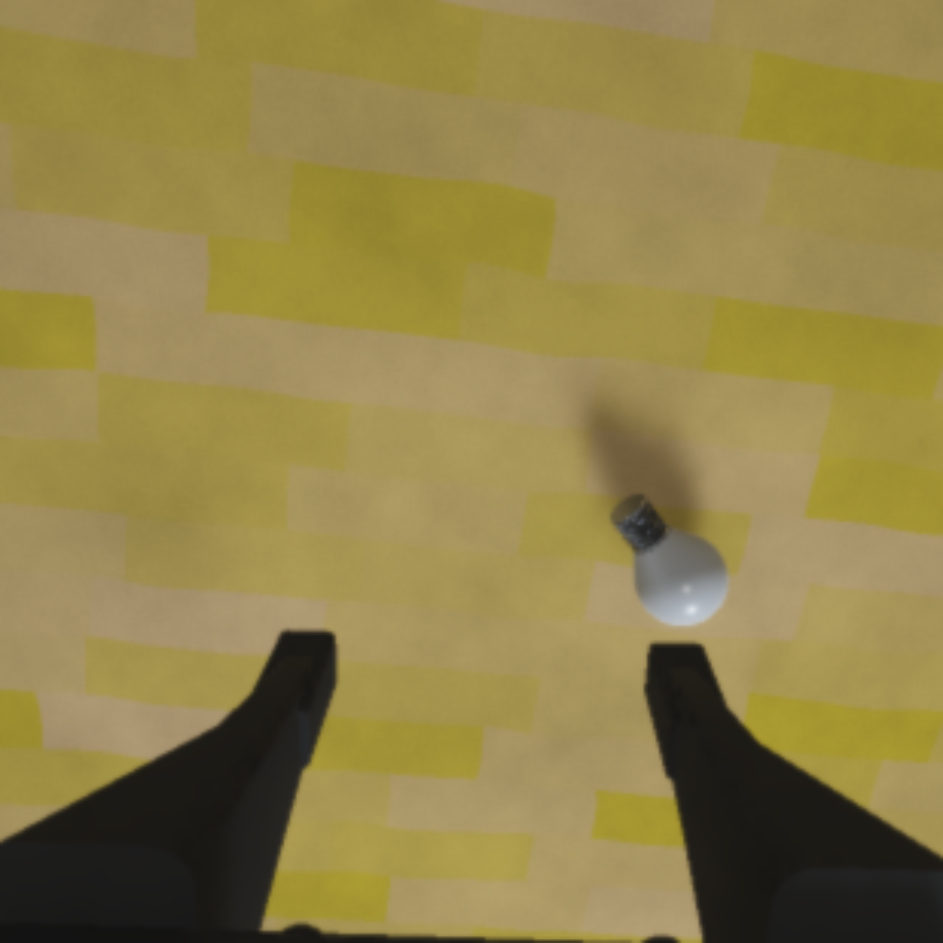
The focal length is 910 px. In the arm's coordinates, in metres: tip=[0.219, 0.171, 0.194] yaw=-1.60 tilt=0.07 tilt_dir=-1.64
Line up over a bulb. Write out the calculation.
Bulb: at (669, 566)
Spot straight below the gripper: (472, 475)
Gap right in the image: about 0.053 m
Gap up in the image: about -0.017 m
Image right, in the arm's axes = (cos(yaw), sin(yaw)) = (cos(-1.60), sin(-1.60)) = (-0.029, -1.000)
Image up, in the arm's axes = (-sin(yaw), cos(yaw)) = (1.000, -0.029)
Move = gap right * image right + gap up * image up = 0.053 * (-0.029, -1.000) + (-0.017) * (1.000, -0.029) = (-0.019, -0.053) m
Goal = tip + move = (0.219, 0.171) + (-0.019, -0.053) = (0.200, 0.118) m
Distance to move = sqrt((-0.019)^2 + (-0.053)^2) = 0.056 m
Lined up to begin with (within 0.02 m)? 0.056 >= 0.02, so no
